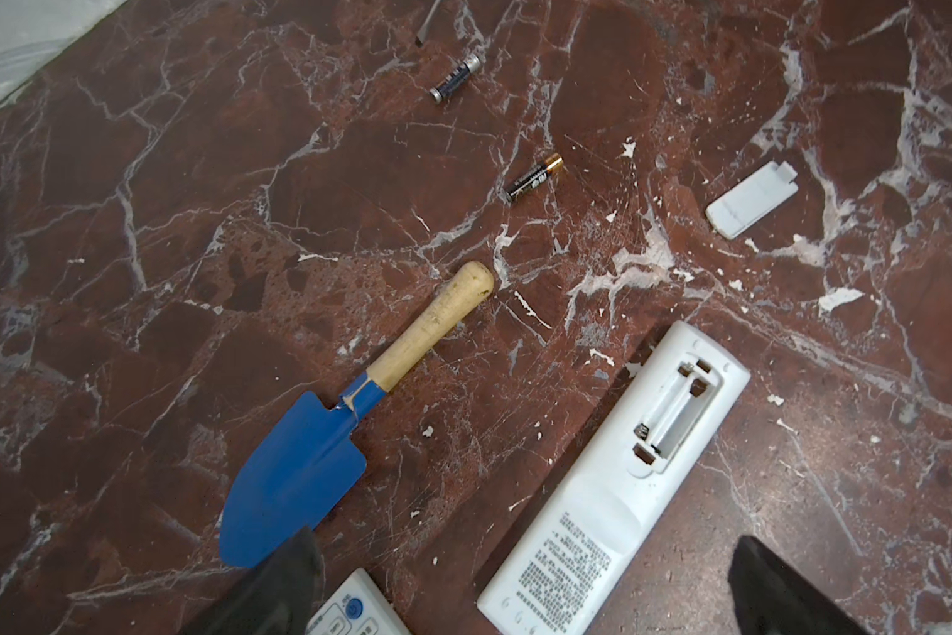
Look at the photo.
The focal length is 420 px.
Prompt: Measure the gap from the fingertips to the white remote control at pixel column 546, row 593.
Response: 14.2 centimeters

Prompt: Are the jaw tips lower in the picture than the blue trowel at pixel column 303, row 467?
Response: yes

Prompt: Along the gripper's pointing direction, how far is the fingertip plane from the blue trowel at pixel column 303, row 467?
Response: 11.9 centimeters

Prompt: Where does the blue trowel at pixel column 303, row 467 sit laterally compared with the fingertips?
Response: left 12.0 centimeters

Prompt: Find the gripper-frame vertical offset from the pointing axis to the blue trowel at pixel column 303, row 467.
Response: down 8.8 centimeters

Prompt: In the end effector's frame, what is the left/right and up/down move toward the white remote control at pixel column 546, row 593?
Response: right 1.4 centimeters; down 12.2 centimeters

